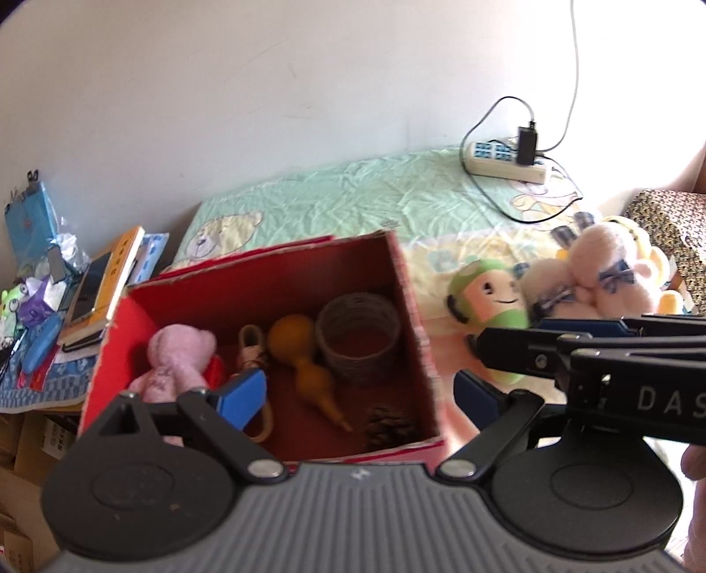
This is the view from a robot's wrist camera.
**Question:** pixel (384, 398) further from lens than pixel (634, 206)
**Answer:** Nope.

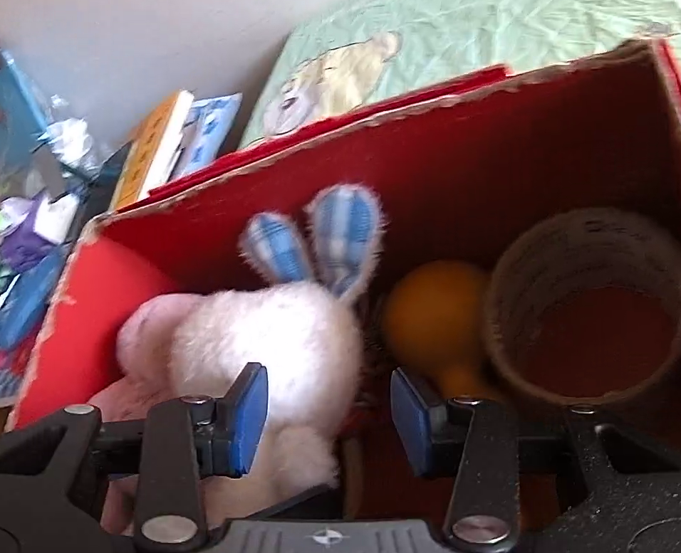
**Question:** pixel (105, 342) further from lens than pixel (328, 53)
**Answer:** Nope.

